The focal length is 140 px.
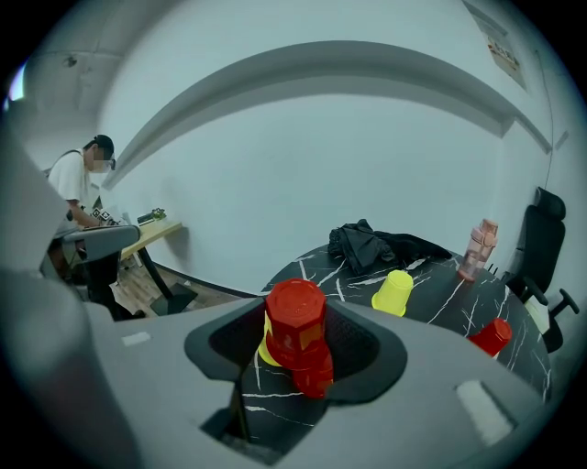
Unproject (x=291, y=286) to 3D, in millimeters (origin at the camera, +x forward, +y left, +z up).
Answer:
(114, 3, -47)

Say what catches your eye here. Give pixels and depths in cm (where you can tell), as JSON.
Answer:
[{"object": "upside-down red cup", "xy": [295, 316], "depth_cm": 9.9}, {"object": "pink bottle", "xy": [479, 245]}]

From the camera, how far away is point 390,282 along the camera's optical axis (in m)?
0.209

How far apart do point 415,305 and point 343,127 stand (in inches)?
25.54

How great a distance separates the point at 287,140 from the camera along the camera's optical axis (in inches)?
21.75

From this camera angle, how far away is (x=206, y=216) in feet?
2.737

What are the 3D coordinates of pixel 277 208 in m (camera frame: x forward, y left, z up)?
(0.697, 0.090, 0.119)

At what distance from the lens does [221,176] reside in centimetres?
69.6

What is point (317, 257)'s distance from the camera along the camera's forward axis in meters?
0.415

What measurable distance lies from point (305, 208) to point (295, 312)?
23.26 inches

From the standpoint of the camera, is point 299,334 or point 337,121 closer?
point 299,334

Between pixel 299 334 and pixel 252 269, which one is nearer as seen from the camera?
pixel 299 334

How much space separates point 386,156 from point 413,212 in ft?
0.974

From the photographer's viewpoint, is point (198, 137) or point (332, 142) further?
point (198, 137)

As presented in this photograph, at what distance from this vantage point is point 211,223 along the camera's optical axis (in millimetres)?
849

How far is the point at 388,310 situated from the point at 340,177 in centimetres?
52.8

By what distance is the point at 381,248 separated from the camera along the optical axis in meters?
0.356

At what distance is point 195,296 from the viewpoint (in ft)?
3.438
